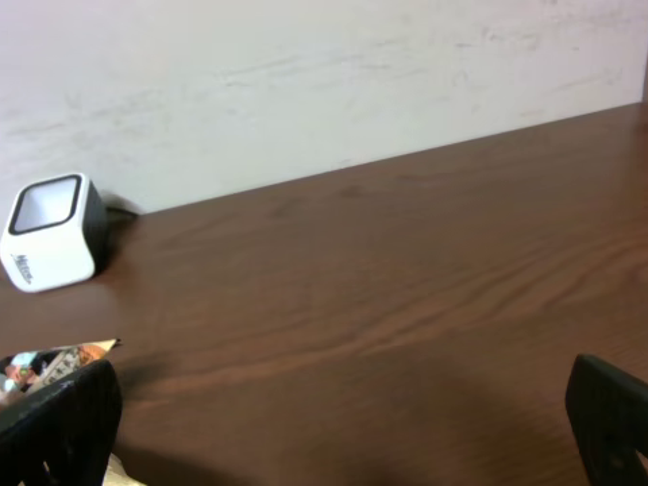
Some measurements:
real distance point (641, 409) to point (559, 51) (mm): 609
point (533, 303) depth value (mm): 322
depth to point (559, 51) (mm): 554
